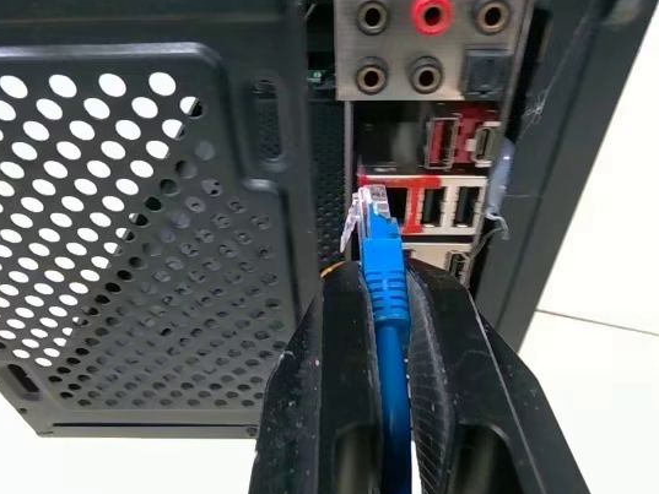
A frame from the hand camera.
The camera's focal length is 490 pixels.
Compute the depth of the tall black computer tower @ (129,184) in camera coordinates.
4.7 inches
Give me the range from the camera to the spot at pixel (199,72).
3.9 inches
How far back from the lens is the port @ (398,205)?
5.1 inches
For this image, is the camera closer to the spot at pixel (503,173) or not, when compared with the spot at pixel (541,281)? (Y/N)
Y
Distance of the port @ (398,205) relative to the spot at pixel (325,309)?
2.4 inches
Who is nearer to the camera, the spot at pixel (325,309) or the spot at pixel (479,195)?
the spot at pixel (325,309)
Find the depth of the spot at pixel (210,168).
4.6 inches
